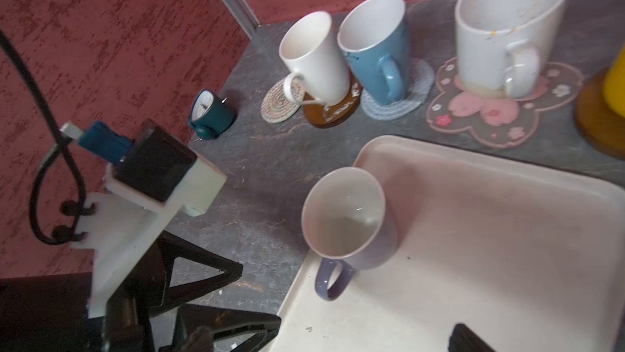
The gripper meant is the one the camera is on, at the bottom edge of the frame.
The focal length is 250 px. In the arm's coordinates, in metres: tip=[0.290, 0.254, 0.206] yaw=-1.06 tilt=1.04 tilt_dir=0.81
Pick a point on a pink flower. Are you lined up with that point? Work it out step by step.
Pink flower: pixel (443, 121)
Going straight down, the gripper lands at: (416, 346)
Error right in the picture: about 0.074 m
Error up in the picture: about 0.240 m
Picture right, in the arm's axes = (cos(yaw), sin(yaw)) = (cos(-1.06), sin(-1.06)) = (0.489, -0.872)
Picture up, in the arm's axes = (-sin(yaw), cos(yaw)) = (0.872, 0.489)
Move = error right * picture right + error up * picture up = 0.074 * (0.489, -0.872) + 0.240 * (0.872, 0.489) = (0.245, 0.053) m
Goal = tip + move = (0.290, 0.254) + (0.245, 0.053) = (0.535, 0.307) m
Length of the move = sqrt(0.245^2 + 0.053^2) = 0.251 m
Lined up (within 0.02 m)? 0.251 >= 0.02, so no
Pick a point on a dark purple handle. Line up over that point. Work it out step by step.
Dark purple handle: pixel (328, 291)
Going straight down, the gripper lands at: (416, 346)
Error right in the picture: about -0.067 m
Error up in the picture: about 0.043 m
Picture right, in the arm's axes = (cos(yaw), sin(yaw)) = (cos(-1.06), sin(-1.06)) = (0.489, -0.872)
Picture up, in the arm's axes = (-sin(yaw), cos(yaw)) = (0.872, 0.489)
Move = error right * picture right + error up * picture up = -0.067 * (0.489, -0.872) + 0.043 * (0.872, 0.489) = (0.005, 0.079) m
Goal = tip + move = (0.290, 0.254) + (0.005, 0.079) = (0.295, 0.333) m
Length of the move = sqrt(0.005^2 + 0.079^2) = 0.079 m
Lined up already (within 0.02 m)? 0.079 >= 0.02, so no
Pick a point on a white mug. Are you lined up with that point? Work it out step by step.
White mug: pixel (507, 19)
Going straight down, the gripper lands at: (416, 346)
Error right in the picture: about 0.158 m
Error up in the picture: about 0.303 m
Picture right, in the arm's axes = (cos(yaw), sin(yaw)) = (cos(-1.06), sin(-1.06)) = (0.489, -0.872)
Picture up, in the arm's axes = (-sin(yaw), cos(yaw)) = (0.872, 0.489)
Move = error right * picture right + error up * picture up = 0.158 * (0.489, -0.872) + 0.303 * (0.872, 0.489) = (0.341, 0.010) m
Goal = tip + move = (0.290, 0.254) + (0.341, 0.010) = (0.631, 0.264) m
Length of the move = sqrt(0.341^2 + 0.010^2) = 0.341 m
Lined up (within 0.02 m)? 0.341 >= 0.02, so no
